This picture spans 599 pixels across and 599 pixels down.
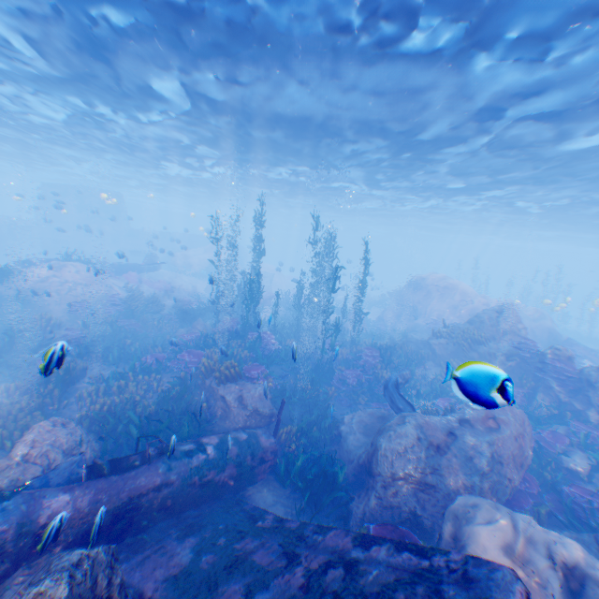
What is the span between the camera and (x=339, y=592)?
4.04 meters

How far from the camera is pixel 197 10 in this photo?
8.80 meters

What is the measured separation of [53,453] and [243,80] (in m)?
14.0

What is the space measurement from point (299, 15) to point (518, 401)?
53.1 ft

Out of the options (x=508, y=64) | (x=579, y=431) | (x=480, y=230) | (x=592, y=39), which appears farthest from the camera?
(x=480, y=230)

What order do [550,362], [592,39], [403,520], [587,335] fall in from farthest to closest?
[587,335], [550,362], [592,39], [403,520]

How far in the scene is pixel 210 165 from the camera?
88.0ft

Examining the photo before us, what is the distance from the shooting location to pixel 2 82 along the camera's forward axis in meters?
15.2

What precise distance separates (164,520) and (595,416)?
1473cm

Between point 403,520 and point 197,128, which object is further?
point 197,128

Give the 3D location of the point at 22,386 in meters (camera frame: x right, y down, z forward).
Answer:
(-9.54, 2.99, 10.33)

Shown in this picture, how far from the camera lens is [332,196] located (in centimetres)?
3400

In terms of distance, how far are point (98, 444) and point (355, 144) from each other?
18.4 meters

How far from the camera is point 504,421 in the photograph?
904 cm

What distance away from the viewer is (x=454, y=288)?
25.1 meters

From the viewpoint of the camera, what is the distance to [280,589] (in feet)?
14.0

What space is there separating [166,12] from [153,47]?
218 centimetres

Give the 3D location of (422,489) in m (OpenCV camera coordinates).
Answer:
(2.92, 4.51, 7.10)

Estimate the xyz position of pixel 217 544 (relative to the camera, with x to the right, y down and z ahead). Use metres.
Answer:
(-1.50, 4.48, 5.49)

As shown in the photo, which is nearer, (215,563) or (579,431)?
(215,563)

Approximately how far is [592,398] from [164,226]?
3282cm

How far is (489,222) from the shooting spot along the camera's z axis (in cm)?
3844

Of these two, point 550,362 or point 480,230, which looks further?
point 480,230
